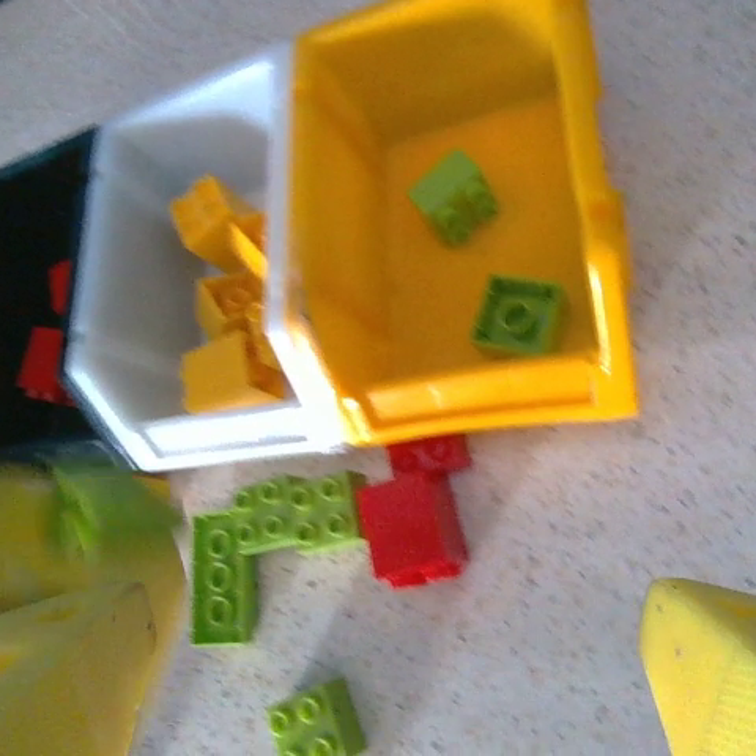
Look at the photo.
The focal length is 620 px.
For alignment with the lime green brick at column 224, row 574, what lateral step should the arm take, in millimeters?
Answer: Best guess: 82 mm left.
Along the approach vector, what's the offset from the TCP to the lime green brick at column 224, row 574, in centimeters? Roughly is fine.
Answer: About 16 cm along the axis.
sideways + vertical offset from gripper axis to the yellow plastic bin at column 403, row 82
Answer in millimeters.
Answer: It's 6 mm right and 72 mm up.
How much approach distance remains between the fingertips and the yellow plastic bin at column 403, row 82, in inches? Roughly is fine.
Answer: Approx. 10 in.
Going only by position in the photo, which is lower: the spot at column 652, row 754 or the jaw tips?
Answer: The spot at column 652, row 754 is lower in the photo.
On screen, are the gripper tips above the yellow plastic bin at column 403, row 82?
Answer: No.
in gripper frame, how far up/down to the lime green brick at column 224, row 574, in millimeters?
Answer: It's 146 mm down.
